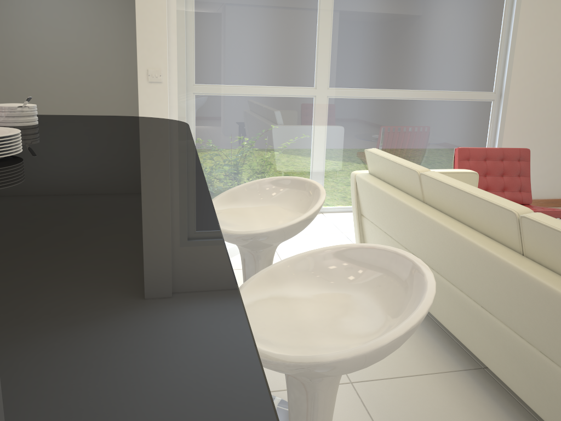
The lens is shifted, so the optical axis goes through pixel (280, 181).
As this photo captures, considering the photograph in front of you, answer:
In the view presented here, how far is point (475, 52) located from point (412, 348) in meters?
3.55

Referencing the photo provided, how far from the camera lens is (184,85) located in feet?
14.5

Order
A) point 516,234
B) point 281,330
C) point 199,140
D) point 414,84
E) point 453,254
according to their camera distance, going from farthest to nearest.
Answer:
point 414,84 > point 199,140 > point 453,254 > point 516,234 > point 281,330

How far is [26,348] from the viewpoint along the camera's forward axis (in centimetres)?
35

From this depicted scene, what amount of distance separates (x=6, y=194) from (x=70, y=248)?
11.4 inches

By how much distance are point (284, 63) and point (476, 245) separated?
9.97 feet

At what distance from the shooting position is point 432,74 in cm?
497

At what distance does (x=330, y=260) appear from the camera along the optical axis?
1.23m

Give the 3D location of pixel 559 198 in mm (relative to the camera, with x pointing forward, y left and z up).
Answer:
(5566, -3197, -193)

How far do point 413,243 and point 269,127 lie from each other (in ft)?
7.84

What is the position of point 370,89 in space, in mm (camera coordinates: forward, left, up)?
(4855, -897, 923)

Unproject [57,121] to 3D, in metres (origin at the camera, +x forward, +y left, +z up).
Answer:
(1.75, 0.80, 0.22)

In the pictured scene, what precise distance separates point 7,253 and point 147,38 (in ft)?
13.0

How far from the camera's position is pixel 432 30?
486cm

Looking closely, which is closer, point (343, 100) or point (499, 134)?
point (343, 100)

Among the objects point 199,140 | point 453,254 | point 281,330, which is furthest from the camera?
point 199,140

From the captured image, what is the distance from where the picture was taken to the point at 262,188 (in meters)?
1.93

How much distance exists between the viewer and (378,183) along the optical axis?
121 inches

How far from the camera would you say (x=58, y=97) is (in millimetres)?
7981

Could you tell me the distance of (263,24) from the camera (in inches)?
177

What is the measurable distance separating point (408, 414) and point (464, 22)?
4075 millimetres

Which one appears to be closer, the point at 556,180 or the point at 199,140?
the point at 199,140

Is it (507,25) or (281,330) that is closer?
(281,330)
